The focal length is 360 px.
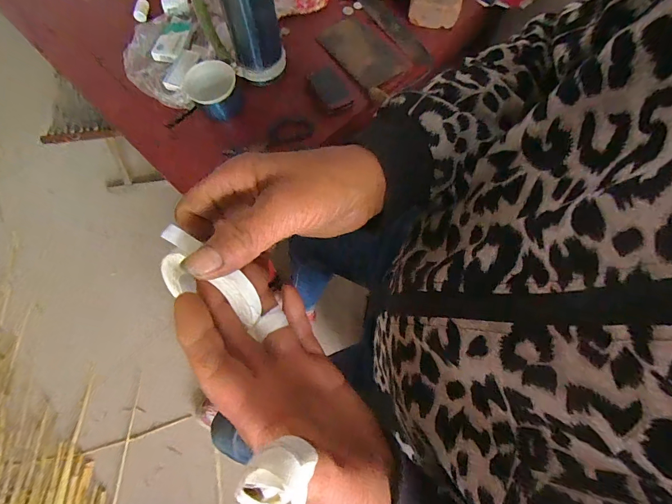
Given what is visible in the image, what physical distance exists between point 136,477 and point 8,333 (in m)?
0.697

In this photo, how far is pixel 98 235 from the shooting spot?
1.297 m

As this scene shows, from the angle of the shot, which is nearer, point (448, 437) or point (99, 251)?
point (448, 437)

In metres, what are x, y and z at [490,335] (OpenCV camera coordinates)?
(0.085, 0.046, 0.198)

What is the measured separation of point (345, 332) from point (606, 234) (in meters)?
0.969

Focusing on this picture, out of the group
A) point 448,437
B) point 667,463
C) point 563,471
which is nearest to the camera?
point 667,463

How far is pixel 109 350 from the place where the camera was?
45.33 inches

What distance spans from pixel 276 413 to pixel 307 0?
92.7 cm

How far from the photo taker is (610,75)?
0.185 m

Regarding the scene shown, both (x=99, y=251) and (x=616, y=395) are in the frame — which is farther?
(x=99, y=251)

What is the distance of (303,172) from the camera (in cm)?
19.9

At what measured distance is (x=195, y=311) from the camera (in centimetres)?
18.9

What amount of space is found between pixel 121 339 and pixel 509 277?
1264 millimetres

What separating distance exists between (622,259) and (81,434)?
56.06 inches

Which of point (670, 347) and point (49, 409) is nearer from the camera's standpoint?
point (670, 347)

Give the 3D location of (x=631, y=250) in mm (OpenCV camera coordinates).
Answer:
(118, -1, 143)

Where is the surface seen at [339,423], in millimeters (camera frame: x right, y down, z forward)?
(2, 94, 198)

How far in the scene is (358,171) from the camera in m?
0.212

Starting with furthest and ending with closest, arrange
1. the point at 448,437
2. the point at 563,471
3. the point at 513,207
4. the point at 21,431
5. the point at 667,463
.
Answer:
the point at 21,431, the point at 513,207, the point at 448,437, the point at 563,471, the point at 667,463

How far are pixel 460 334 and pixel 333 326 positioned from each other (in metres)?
0.894

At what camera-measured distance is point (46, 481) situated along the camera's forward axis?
107.6cm

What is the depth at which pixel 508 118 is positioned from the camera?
259 millimetres

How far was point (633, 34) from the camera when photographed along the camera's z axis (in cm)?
17.3
